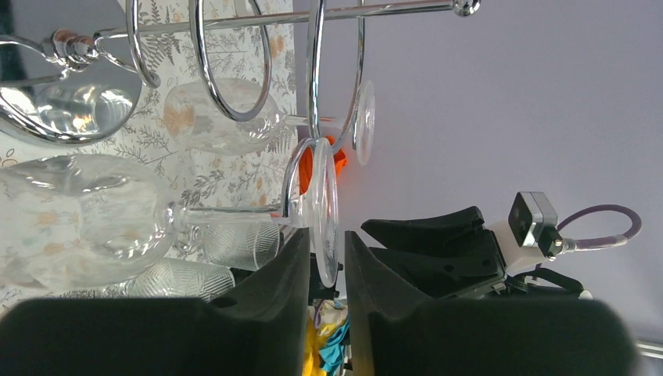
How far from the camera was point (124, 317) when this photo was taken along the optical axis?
0.03 meters

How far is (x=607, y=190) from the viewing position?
2.370 ft

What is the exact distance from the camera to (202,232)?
0.46m

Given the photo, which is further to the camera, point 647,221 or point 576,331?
point 647,221

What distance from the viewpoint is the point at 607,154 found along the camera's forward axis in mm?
699

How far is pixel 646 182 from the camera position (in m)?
0.70

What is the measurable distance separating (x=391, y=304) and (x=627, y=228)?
3.033 feet

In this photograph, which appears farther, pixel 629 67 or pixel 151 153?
pixel 629 67

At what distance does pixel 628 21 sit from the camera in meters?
0.62

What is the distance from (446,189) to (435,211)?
62mm

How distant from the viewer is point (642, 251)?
745mm

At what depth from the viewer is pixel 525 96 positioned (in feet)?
2.32

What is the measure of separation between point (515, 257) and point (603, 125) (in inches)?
22.59

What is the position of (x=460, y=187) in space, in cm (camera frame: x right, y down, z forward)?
(30.5, -0.9, 80.3)

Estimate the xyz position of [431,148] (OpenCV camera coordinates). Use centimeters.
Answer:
(23.2, -10.1, 79.1)

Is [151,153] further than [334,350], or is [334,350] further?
[334,350]

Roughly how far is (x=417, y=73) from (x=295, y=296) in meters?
0.74
